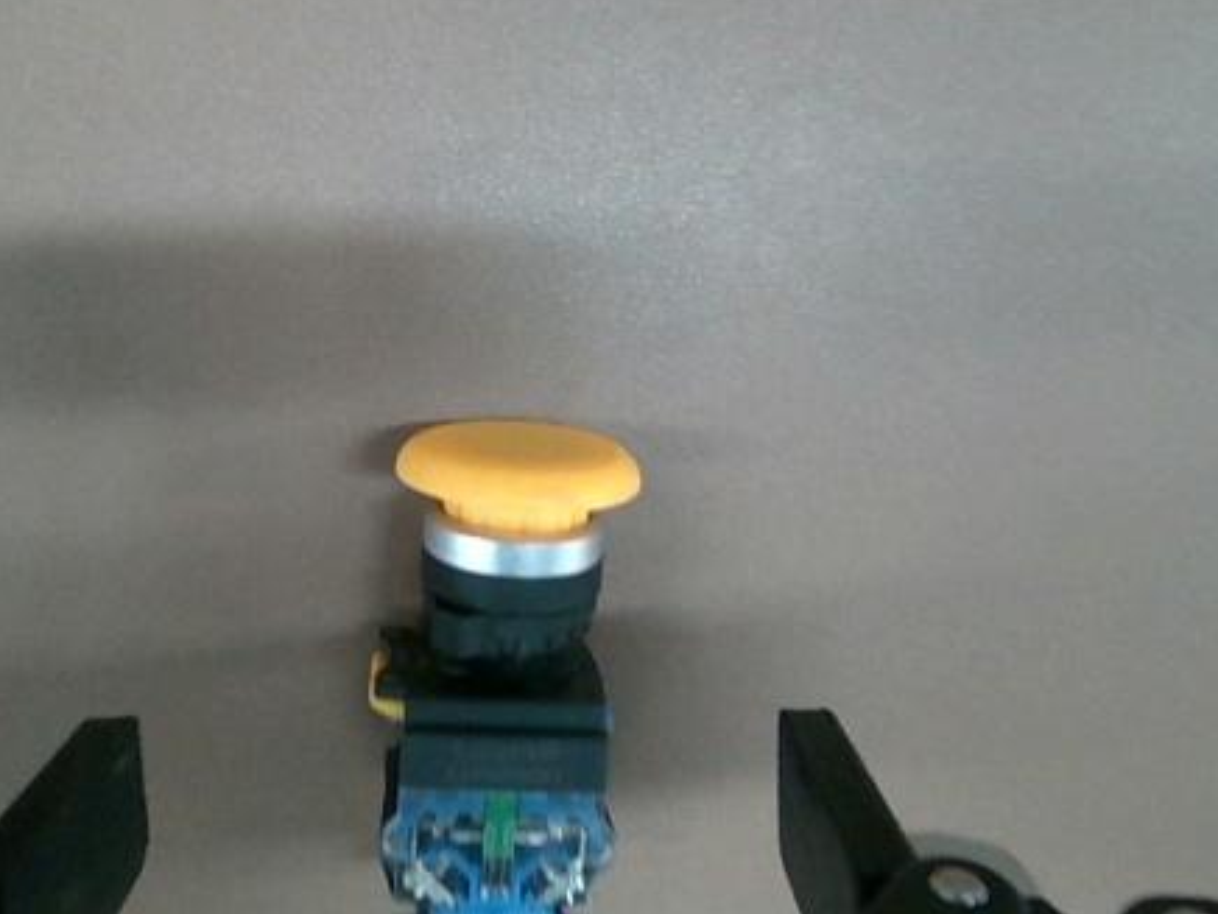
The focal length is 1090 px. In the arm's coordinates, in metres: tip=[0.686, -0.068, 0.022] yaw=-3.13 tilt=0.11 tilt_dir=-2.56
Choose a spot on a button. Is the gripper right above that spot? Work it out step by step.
Button: pixel (504, 714)
Going straight down, the gripper lands at: (461, 733)
Gap right in the image ~ 0.006 m
Gap up in the image ~ 0.005 m
Image right, in the arm's axes = (cos(yaw), sin(yaw)) = (cos(-3.13), sin(-3.13)) = (-1.000, -0.012)
Image up, in the arm's axes = (-sin(yaw), cos(yaw)) = (0.012, -1.000)
Move = gap right * image right + gap up * image up = 0.006 * (-1.000, -0.012) + 0.005 * (0.012, -1.000) = (-0.006, -0.005) m
Target = tip + move = (0.686, -0.068) + (-0.006, -0.005) = (0.680, -0.073) m
Length of the move = sqrt((-0.006)**2 + (-0.005)**2) = 0.008 m
Lined up (within 0.02 m)? 0.008 < 0.02, so yes
